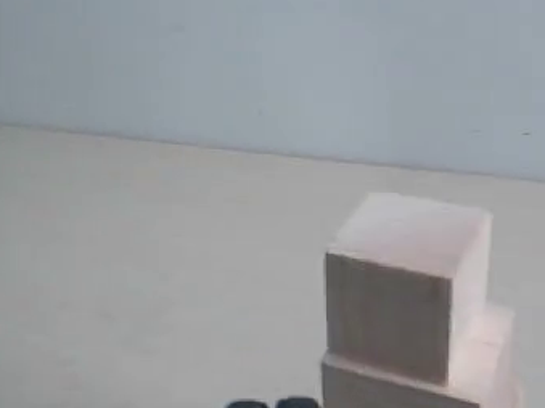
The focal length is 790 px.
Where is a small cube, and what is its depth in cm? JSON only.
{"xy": [410, 257], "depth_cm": 21.7}
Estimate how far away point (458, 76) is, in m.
0.662
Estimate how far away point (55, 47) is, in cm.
80.4
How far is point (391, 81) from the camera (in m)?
0.688
